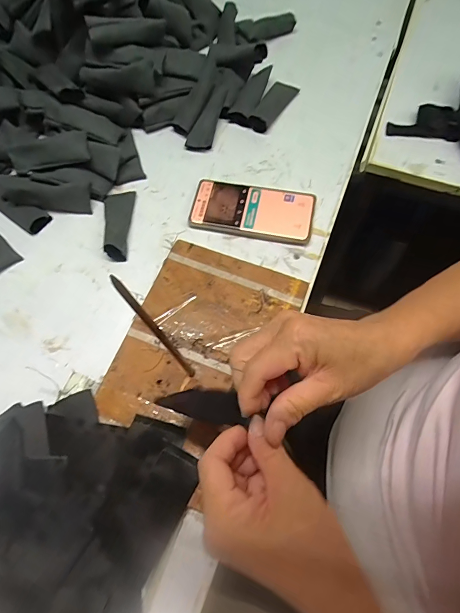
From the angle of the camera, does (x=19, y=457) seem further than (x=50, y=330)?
No

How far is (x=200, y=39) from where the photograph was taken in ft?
1.971

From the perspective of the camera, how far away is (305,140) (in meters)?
0.540

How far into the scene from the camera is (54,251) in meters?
0.476

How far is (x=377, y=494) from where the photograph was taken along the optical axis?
305 mm

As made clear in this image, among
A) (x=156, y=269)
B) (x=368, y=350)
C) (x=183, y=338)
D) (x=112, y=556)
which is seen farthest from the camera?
(x=156, y=269)

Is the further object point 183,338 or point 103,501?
point 183,338

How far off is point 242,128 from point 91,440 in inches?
18.35

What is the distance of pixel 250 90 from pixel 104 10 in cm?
22.1

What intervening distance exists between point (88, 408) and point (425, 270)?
77.6 cm

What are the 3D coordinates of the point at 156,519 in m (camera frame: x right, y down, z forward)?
(-0.070, 0.205, 0.347)

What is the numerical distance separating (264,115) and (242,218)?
0.169 m

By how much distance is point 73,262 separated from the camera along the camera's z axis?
1.528 ft

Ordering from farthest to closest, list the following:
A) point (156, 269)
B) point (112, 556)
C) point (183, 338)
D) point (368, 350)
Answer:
1. point (156, 269)
2. point (183, 338)
3. point (112, 556)
4. point (368, 350)

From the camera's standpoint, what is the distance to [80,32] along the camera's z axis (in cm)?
49.0

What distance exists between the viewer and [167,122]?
541 millimetres

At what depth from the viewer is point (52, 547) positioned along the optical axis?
326 mm

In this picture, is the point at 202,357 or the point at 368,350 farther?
the point at 202,357

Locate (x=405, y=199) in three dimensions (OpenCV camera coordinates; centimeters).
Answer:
(28.4, -17.3, 58.4)

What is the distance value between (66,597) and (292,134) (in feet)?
1.975

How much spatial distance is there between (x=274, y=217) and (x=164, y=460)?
0.314m

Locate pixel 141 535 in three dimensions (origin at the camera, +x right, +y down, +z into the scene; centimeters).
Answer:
(-8.4, 21.7, 34.2)

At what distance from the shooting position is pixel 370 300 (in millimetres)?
965
